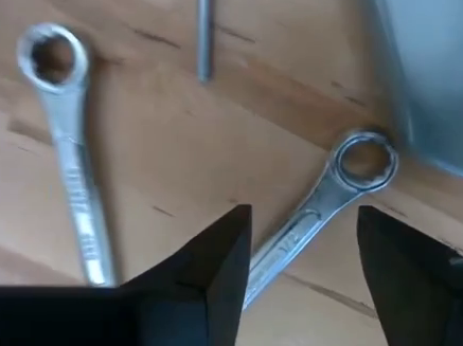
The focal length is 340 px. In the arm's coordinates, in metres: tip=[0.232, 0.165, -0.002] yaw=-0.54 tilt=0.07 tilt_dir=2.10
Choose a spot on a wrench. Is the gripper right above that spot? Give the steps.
Wrench: pixel (299, 224)
Spot straight below the gripper: (307, 205)
Gap right in the image: about -0.003 m
Gap up in the image: about -0.007 m
Image right, in the arm's axes = (cos(yaw), sin(yaw)) = (cos(-0.54), sin(-0.54)) = (0.858, -0.514)
Image up, in the arm's axes = (-sin(yaw), cos(yaw)) = (0.514, 0.858)
Move = gap right * image right + gap up * image up = -0.003 * (0.858, -0.514) + (-0.007) * (0.514, 0.858) = (-0.006, -0.004) m
New position = tip + move = (0.232, 0.165) + (-0.006, -0.004) = (0.226, 0.161) m
Length of the move = sqrt((-0.006)^2 + (-0.004)^2) = 0.007 m
Lined up (within 0.02 m)? 0.007 < 0.02, so yes
